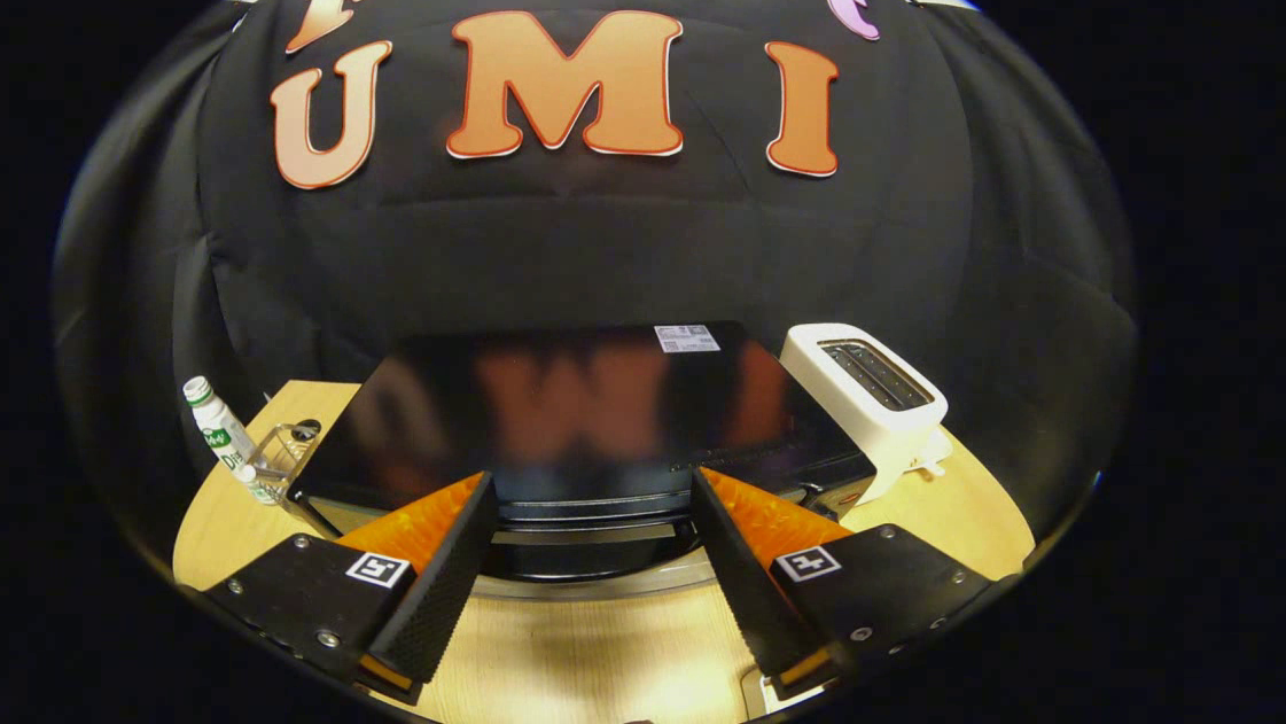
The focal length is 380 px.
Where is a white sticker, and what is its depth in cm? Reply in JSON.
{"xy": [687, 336], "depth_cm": 29.3}
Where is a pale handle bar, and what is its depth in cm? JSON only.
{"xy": [590, 530], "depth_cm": 13.3}
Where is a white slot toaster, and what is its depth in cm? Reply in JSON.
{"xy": [865, 390], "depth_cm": 25.6}
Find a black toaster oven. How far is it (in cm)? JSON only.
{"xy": [578, 415], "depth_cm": 20.3}
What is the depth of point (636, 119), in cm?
46.1
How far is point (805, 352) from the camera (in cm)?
34.0
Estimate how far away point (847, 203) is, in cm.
52.5
